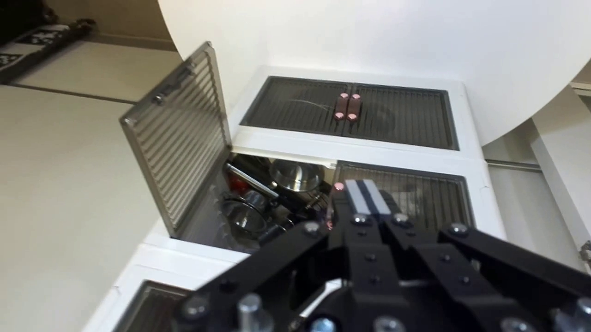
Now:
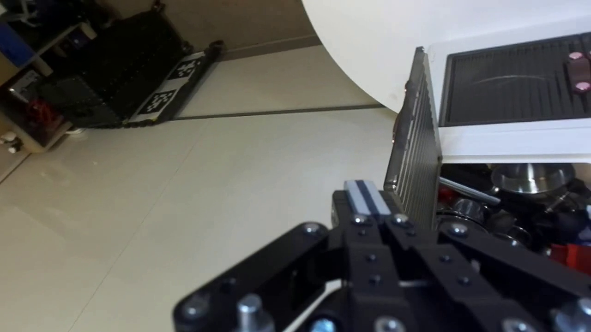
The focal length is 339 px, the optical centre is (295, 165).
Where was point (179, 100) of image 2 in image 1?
[23, 66]
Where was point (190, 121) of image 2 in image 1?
[29, 91]
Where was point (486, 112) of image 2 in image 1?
[277, 121]
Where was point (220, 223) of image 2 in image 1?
[27, 200]
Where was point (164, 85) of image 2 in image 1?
[9, 46]
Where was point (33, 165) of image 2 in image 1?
out of view
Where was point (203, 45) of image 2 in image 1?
[70, 19]
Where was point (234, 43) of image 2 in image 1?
[108, 27]
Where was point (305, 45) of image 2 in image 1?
hidden
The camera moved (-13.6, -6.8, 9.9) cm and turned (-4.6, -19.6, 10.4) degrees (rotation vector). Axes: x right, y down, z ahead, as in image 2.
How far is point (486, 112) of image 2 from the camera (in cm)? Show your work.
Match in image 1: (277, 121)
Lens distortion: small
With the camera's turn undone = (277, 121) rotated by (4.6, 19.6, -10.4) degrees = (385, 84)
Disparity in x = 385 - 486 = -101 px
Pixels from centre = 385 - 295 = 90 px
Depth = (focal length · move right - pixels from centre · move ahead) / disparity = (339 · (-13.6) - 90 · 9.9) / (-101) = (-4610.4 - 891) / (-101) = -5501.4 / (-101) = 54.5 cm
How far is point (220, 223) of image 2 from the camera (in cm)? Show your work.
Match in image 1: (27, 200)
Lens distortion: small
With the camera's turn undone = (27, 200) rotated by (4.6, 19.6, -10.4) degrees = (187, 199)
Disparity in x = 187 - 220 = -33 px
Pixels from centre = 187 - 295 = -108 px
Depth = (focal length · move right - pixels from centre · move ahead) / disparity = (339 · (-13.6) - (-108) · 9.9) / (-33) = (-4610.4 - (-1069.2)) / (-33) = -3541.2 / (-33) = 107.3 cm
